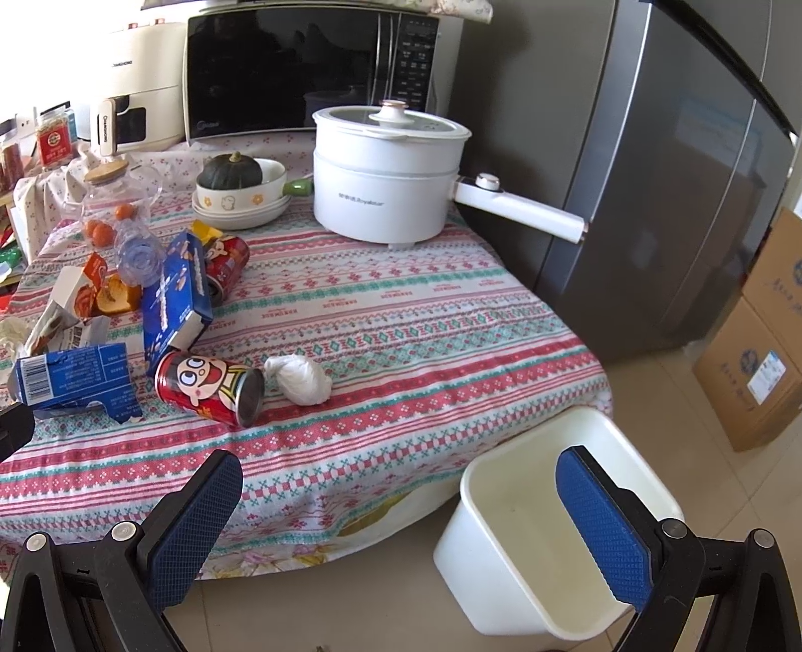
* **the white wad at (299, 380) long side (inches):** 2
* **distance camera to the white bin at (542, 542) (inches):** 19
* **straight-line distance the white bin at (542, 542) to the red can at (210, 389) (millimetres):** 517
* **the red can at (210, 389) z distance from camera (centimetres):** 25
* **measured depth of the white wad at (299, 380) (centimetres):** 29
